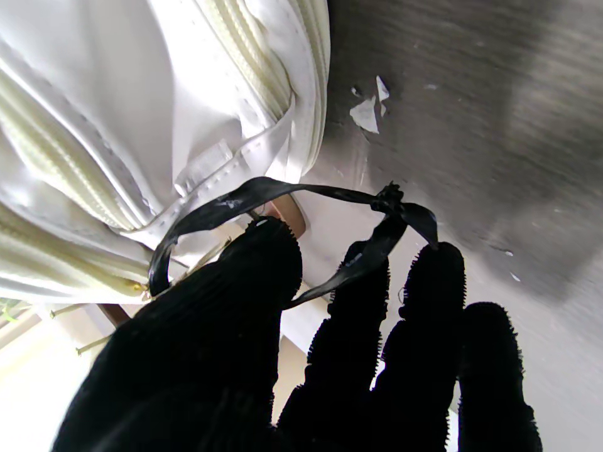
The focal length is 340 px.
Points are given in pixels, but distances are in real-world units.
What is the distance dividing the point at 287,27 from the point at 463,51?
41 millimetres

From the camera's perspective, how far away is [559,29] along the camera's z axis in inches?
2.31

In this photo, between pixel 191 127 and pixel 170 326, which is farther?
pixel 191 127

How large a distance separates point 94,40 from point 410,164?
9.3 cm

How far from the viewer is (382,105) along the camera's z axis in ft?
0.343

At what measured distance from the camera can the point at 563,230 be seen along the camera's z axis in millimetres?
88

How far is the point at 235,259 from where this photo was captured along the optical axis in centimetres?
8.0

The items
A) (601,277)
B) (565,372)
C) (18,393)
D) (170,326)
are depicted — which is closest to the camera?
(170,326)

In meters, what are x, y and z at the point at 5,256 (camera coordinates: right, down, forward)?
(-0.068, 0.007, 0.078)

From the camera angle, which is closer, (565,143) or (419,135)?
(565,143)

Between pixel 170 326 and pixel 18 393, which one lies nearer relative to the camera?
pixel 170 326

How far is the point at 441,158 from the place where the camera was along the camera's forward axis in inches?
4.05

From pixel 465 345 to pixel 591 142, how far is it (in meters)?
0.063

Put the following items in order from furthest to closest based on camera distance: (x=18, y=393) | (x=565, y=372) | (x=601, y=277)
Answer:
1. (x=18, y=393)
2. (x=565, y=372)
3. (x=601, y=277)

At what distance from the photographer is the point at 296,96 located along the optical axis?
0.335 feet

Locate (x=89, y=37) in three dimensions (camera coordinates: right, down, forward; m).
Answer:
(-0.045, -0.040, 0.074)

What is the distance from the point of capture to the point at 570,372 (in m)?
0.136

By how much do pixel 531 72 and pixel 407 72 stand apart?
1.18 inches

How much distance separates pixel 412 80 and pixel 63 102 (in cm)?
8.2

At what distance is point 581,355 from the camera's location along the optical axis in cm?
12.1

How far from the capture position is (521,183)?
0.088m

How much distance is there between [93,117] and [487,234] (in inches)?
4.60

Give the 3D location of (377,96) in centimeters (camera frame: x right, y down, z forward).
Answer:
(2.3, -3.8, 10.4)
